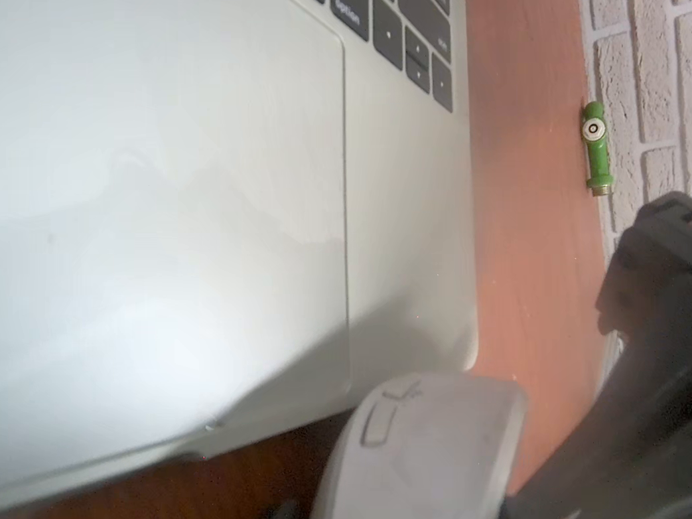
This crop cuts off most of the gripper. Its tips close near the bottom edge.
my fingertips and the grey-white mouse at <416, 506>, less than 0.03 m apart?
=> yep
